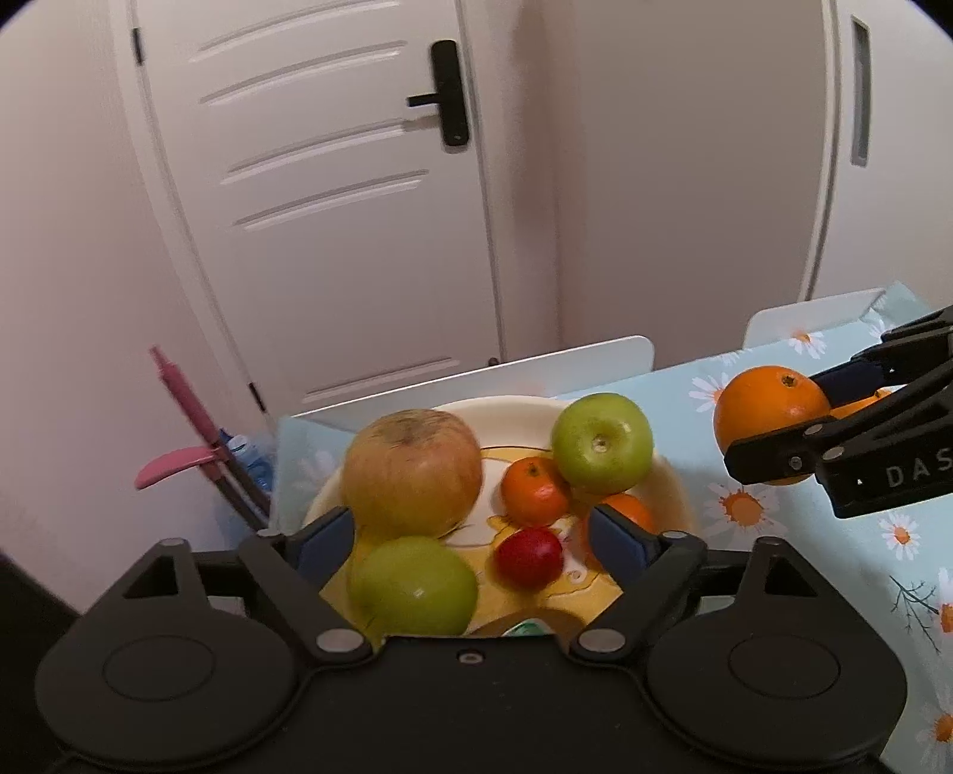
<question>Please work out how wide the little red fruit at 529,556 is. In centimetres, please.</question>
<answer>Roughly 3.5 cm.</answer>
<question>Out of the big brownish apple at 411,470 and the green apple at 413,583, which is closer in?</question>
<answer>The green apple.</answer>
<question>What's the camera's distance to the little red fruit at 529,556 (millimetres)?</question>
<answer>Roughly 200 mm.</answer>
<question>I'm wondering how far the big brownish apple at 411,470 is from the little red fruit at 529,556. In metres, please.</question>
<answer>Roughly 0.069 m.</answer>
